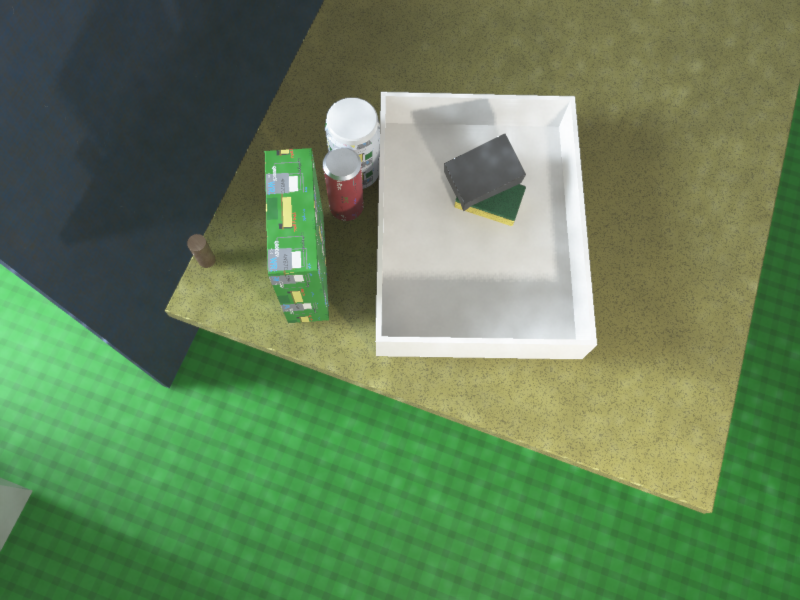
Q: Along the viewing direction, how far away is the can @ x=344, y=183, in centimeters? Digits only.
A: 96.9
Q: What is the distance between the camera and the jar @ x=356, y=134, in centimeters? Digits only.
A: 97.3
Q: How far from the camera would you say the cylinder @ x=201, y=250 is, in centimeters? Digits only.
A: 99.6
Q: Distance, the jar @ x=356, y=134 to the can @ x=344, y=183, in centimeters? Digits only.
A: 7.1
